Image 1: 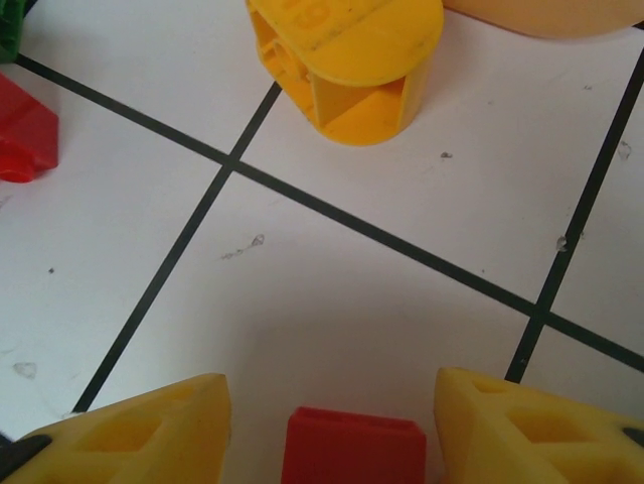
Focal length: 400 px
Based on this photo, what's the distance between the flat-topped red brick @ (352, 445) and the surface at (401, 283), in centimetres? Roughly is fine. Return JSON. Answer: {"answer_cm": 4}
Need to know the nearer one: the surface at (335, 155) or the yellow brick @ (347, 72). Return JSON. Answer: {"answer": "yellow brick @ (347, 72)"}
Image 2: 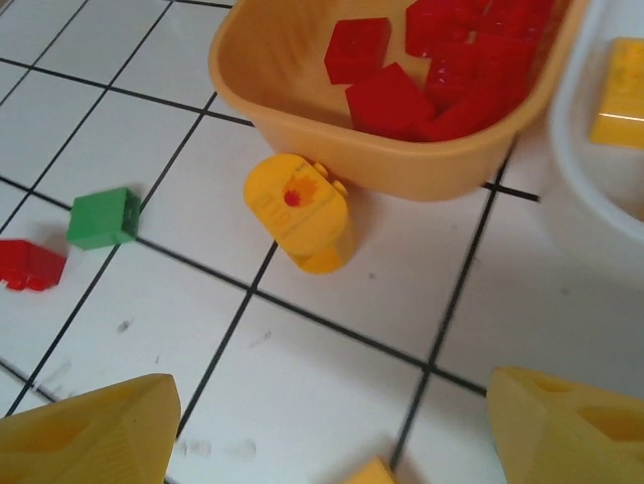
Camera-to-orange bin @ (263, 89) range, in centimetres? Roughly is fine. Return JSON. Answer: {"answer_cm": 24}
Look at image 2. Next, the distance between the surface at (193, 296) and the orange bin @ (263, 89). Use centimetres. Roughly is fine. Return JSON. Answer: {"answer_cm": 13}
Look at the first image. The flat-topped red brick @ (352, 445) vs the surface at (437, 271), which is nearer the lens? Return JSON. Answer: {"answer": "flat-topped red brick @ (352, 445)"}
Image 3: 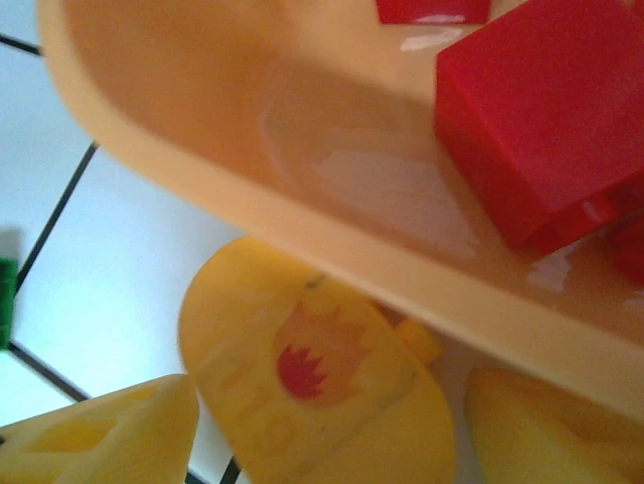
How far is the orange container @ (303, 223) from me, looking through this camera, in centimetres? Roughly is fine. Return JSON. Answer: {"answer_cm": 4}
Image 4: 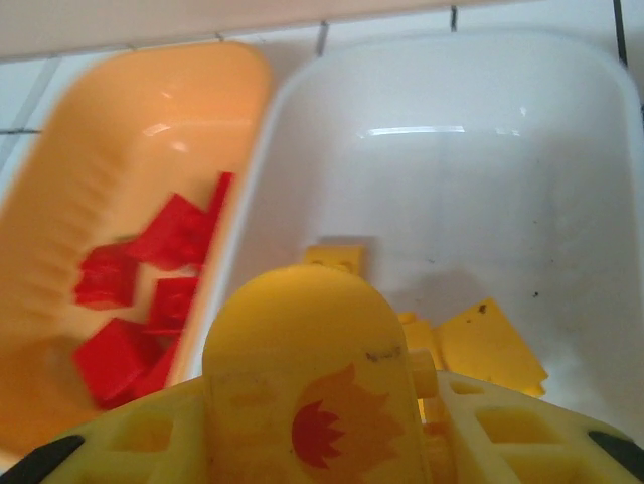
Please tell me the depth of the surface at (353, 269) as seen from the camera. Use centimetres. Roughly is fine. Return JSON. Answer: {"answer_cm": 21}
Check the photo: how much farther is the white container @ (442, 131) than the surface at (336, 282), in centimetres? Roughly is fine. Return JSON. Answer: {"answer_cm": 17}
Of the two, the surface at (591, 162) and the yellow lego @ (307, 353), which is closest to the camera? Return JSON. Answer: {"answer": "yellow lego @ (307, 353)"}
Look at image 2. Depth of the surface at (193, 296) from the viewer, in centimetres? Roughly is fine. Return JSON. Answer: {"answer_cm": 22}
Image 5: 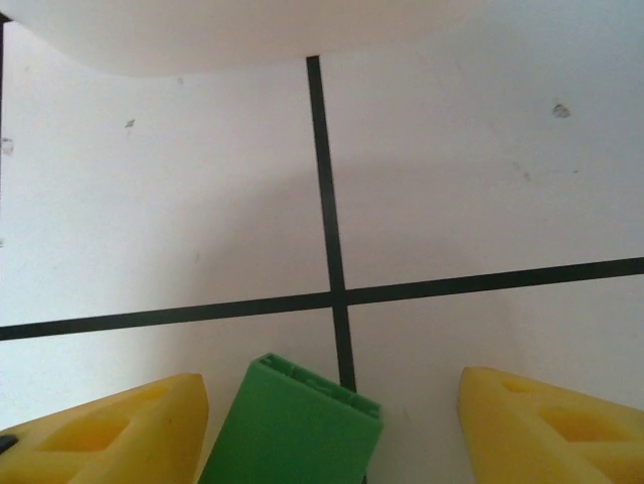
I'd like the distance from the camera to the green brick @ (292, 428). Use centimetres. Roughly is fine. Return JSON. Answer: {"answer_cm": 8}
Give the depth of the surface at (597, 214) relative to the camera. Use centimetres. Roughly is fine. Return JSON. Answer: {"answer_cm": 10}
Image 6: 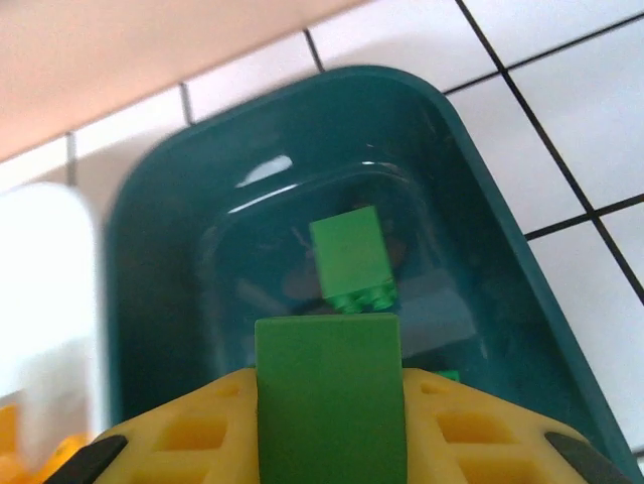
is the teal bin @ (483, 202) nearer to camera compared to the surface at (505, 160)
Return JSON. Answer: {"answer": true}
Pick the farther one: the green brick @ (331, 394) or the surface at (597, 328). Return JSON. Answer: {"answer": "surface at (597, 328)"}
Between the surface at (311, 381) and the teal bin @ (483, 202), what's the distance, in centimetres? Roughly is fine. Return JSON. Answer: {"answer_cm": 10}
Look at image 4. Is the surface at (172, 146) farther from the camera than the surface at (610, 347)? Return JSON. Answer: {"answer": true}
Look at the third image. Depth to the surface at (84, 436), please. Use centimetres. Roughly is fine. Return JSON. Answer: {"answer_cm": 7}
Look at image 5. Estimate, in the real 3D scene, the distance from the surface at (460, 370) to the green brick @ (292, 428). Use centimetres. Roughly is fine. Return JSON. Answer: {"answer_cm": 4}
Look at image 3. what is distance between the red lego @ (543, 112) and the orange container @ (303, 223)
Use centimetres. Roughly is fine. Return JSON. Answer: {"answer_cm": 5}
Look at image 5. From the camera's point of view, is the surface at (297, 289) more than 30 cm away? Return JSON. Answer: {"answer": false}
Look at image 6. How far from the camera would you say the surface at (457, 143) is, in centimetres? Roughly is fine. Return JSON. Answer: {"answer_cm": 15}
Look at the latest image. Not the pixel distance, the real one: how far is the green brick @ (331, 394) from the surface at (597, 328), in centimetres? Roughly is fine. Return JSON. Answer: {"answer_cm": 15}
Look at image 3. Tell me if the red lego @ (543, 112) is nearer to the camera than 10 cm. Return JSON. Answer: {"answer": true}
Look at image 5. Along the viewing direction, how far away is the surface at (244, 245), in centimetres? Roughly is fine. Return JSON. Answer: {"answer_cm": 11}
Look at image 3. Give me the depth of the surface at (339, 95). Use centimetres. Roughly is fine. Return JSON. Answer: {"answer_cm": 12}
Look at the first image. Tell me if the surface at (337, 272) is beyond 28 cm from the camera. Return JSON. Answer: {"answer": false}
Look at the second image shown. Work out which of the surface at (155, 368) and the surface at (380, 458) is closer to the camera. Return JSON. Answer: {"answer": "surface at (380, 458)"}
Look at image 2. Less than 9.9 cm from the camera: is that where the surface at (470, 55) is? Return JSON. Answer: {"answer": false}
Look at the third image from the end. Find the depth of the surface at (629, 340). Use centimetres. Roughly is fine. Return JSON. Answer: {"answer_cm": 13}
